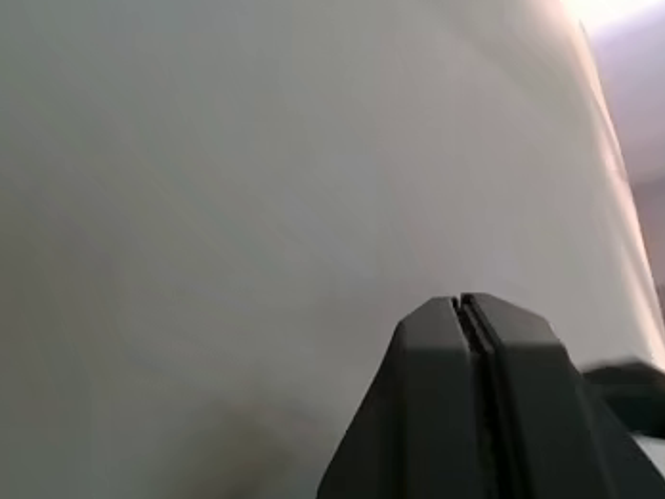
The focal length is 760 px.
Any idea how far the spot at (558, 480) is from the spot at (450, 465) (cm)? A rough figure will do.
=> 1 centimetre
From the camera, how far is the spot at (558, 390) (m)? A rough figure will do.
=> 0.07 metres
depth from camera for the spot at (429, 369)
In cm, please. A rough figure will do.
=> 7 centimetres
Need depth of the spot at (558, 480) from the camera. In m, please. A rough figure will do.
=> 0.06 metres
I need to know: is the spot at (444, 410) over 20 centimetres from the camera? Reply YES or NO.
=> NO
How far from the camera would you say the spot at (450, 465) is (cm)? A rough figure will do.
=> 6 centimetres
